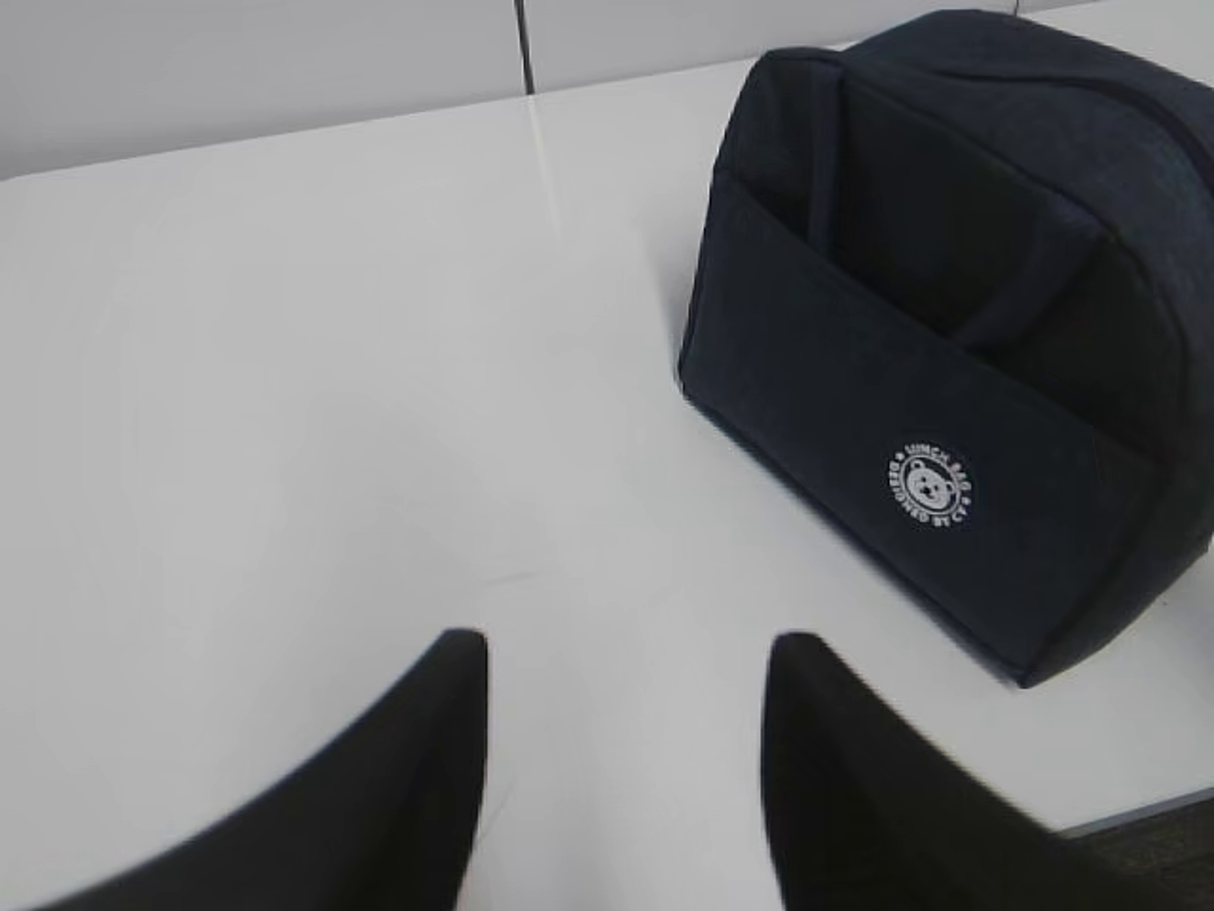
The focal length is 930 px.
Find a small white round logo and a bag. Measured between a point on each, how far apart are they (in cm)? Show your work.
Small white round logo: pixel (930, 483), depth ~ 34.9 cm
Bag: pixel (951, 323), depth ~ 31.9 cm
Offset across the image ~ 5.6 cm
Depth offset = 34.9 - 31.9 = 3.0 cm
Distance = sqrt(offset across the image**2 + depth offset**2) = sqrt(5.6**2 + 3.0**2) = 6.4 cm
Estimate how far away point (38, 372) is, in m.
0.519
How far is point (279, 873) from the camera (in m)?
0.065
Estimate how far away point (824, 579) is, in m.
0.403
